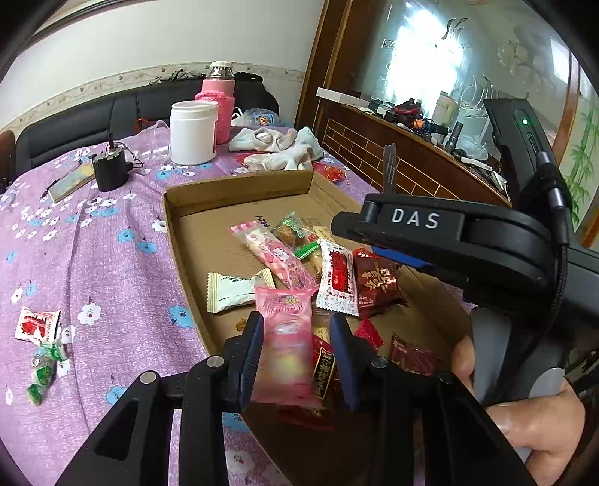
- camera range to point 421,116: 30 inches.
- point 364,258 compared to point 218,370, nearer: Point 218,370.
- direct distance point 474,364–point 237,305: 6 inches.
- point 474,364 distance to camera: 3 inches.
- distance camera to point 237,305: 7 inches.
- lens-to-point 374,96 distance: 41 inches.
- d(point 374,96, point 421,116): 17 inches.
